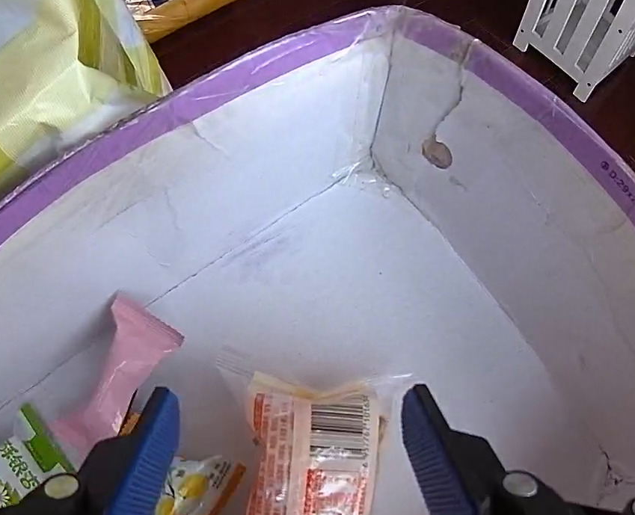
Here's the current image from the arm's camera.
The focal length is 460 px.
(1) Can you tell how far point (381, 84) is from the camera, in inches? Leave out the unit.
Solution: 7.9
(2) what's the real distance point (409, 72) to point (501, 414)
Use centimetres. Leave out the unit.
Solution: 17.1
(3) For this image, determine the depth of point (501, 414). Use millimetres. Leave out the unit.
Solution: 214
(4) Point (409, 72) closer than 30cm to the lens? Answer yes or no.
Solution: yes
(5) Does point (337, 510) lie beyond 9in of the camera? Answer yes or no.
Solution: no
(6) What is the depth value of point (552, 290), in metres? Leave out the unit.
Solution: 0.196
